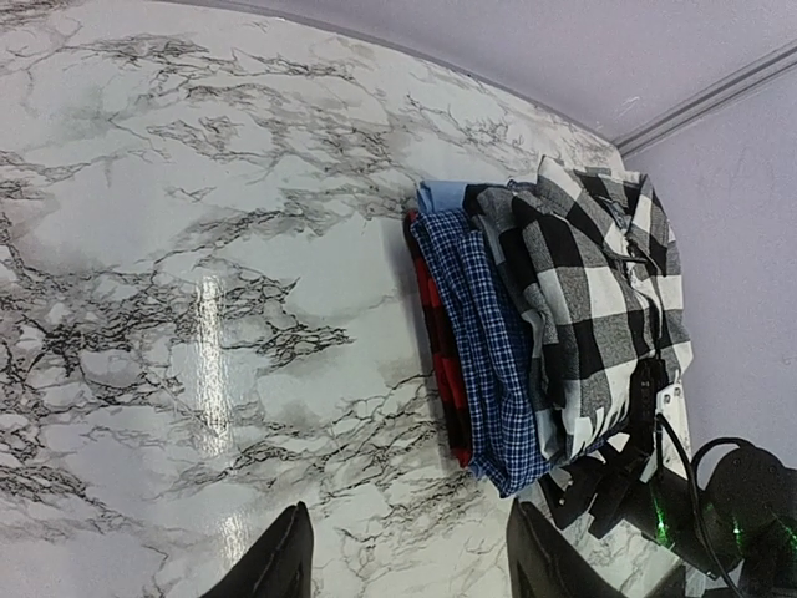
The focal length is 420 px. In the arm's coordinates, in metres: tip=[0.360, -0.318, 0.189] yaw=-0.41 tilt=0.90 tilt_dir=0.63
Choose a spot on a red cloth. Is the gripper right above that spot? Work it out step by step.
Red cloth: at (438, 327)
Spot straight below the gripper: (257, 468)
Offset right in the picture ~ 0.128 m
Offset up in the picture ~ 0.105 m
Picture right, in the arm's axes = (cos(yaw), sin(yaw)) = (cos(-0.41), sin(-0.41)) = (0.917, -0.399)
Picture up, in the arm's axes = (-sin(yaw), cos(yaw)) = (0.399, 0.917)
Move = offset right * picture right + offset up * picture up = 0.128 * (0.917, -0.399) + 0.105 * (0.399, 0.917) = (0.159, 0.045) m
New position = tip + move = (0.360, -0.318) + (0.159, 0.045) = (0.519, -0.273) m
Distance to move = sqrt(0.159**2 + 0.045**2) = 0.165 m
Lined up (within 0.02 m)? 0.165 >= 0.02, so no
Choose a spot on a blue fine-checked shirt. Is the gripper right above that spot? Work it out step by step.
Blue fine-checked shirt: at (493, 339)
Spot straight below the gripper: (257, 468)
Offset right in the picture ~ 0.124 m
Offset up in the picture ~ 0.081 m
Picture right, in the arm's axes = (cos(yaw), sin(yaw)) = (cos(-0.41), sin(-0.41)) = (0.917, -0.399)
Picture up, in the arm's axes = (-sin(yaw), cos(yaw)) = (0.399, 0.917)
Move = offset right * picture right + offset up * picture up = 0.124 * (0.917, -0.399) + 0.081 * (0.399, 0.917) = (0.146, 0.025) m
New position = tip + move = (0.360, -0.318) + (0.146, 0.025) = (0.506, -0.293) m
Distance to move = sqrt(0.146**2 + 0.025**2) = 0.148 m
Lined up (within 0.02 m)? 0.148 >= 0.02, so no
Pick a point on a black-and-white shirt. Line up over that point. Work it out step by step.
Black-and-white shirt: at (582, 246)
Spot straight below the gripper: (257, 468)
Offset right in the picture ~ 0.171 m
Offset up in the picture ~ 0.140 m
Picture right, in the arm's axes = (cos(yaw), sin(yaw)) = (cos(-0.41), sin(-0.41)) = (0.917, -0.399)
Picture up, in the arm's axes = (-sin(yaw), cos(yaw)) = (0.399, 0.917)
Move = offset right * picture right + offset up * picture up = 0.171 * (0.917, -0.399) + 0.140 * (0.399, 0.917) = (0.213, 0.060) m
New position = tip + move = (0.360, -0.318) + (0.213, 0.060) = (0.573, -0.258) m
Distance to move = sqrt(0.213**2 + 0.060**2) = 0.221 m
Lined up before the move (within 0.02 m)? 0.221 >= 0.02, so no
